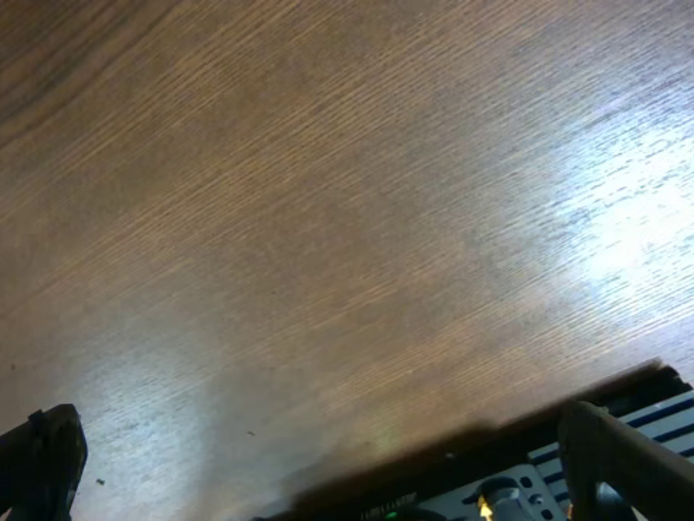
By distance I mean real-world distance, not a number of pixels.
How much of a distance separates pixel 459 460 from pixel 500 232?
0.545 feet

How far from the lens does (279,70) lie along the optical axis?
22.6cm

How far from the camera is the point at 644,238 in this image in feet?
0.874

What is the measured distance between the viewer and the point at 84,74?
224 millimetres

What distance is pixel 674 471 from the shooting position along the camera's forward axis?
0.233ft

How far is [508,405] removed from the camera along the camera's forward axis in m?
0.315

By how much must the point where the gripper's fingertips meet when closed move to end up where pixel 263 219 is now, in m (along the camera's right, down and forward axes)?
(-0.039, -0.057, 0.163)

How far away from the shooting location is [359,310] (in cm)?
28.3

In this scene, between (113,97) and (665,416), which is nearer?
(113,97)

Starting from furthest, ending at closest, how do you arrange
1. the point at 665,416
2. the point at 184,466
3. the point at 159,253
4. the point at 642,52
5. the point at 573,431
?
the point at 184,466 > the point at 665,416 > the point at 159,253 > the point at 642,52 > the point at 573,431

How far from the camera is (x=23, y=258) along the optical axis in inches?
10.44

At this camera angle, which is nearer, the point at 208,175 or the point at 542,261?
the point at 208,175

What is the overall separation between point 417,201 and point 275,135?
3.26 inches

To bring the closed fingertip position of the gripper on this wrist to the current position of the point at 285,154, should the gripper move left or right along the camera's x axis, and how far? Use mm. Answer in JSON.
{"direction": "left", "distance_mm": 25}

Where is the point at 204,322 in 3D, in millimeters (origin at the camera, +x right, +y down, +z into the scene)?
(-89, 38, 286)

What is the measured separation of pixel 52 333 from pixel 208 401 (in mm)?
111

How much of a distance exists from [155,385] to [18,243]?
0.123m

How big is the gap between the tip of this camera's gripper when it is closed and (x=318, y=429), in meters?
0.243

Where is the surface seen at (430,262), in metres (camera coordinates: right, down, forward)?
(0.046, 0.001, 0.271)

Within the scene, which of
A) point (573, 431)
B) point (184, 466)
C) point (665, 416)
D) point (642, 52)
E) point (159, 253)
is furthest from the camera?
point (184, 466)

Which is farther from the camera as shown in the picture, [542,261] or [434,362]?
[434,362]

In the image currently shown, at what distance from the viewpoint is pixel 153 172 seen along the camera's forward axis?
0.245 meters

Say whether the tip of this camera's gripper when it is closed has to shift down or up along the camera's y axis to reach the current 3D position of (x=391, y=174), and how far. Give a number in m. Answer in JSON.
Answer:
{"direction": "up", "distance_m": 0.080}

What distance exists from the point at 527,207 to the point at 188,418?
0.256 meters

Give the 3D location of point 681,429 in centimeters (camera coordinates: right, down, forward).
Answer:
(20.0, 10.1, 29.6)

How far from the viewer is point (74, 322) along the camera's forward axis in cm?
28.4

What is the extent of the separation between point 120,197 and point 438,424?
247 mm
